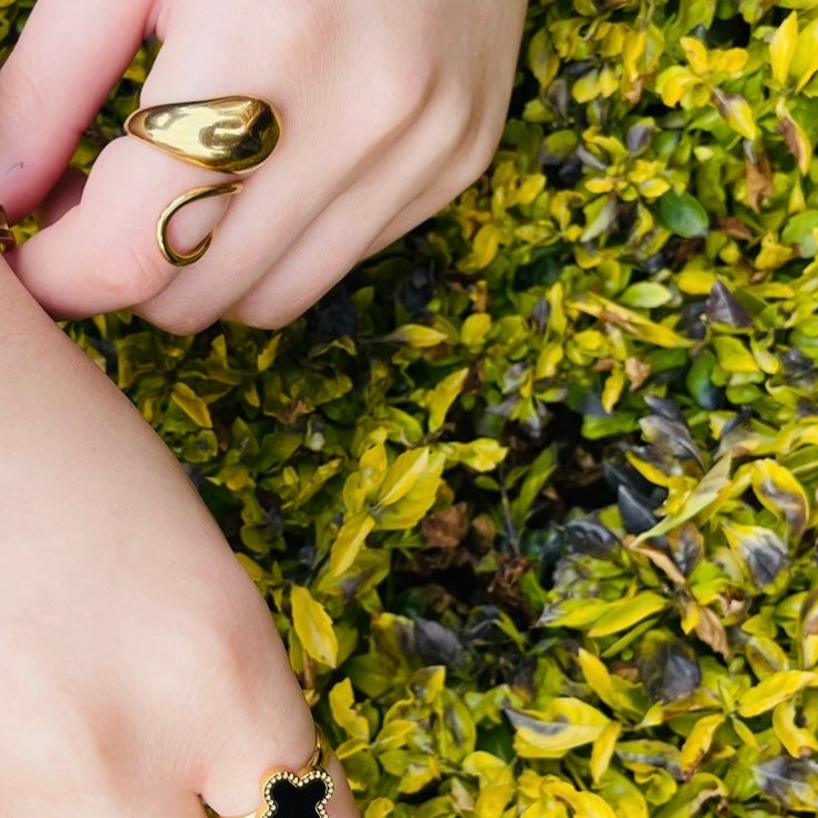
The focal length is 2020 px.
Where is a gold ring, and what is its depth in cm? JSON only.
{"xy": [206, 148], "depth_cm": 30.7}
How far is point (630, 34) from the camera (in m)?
0.35
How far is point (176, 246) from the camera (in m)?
0.32
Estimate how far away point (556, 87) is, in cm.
36.8
